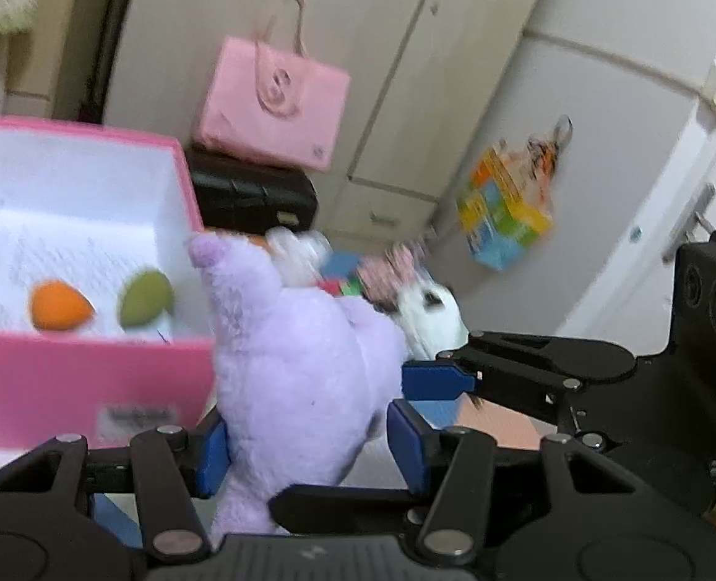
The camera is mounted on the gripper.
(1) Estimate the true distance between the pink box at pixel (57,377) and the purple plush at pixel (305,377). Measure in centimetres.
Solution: 15.1 centimetres
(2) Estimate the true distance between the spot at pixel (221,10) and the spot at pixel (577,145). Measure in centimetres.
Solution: 88.8 centimetres
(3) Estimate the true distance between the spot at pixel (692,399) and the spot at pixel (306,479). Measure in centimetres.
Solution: 15.3 centimetres
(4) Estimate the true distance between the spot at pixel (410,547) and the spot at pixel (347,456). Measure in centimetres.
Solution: 6.7 centimetres
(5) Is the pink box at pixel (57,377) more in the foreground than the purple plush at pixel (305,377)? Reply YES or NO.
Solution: NO
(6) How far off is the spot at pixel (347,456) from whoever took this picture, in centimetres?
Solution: 13.0 centimetres
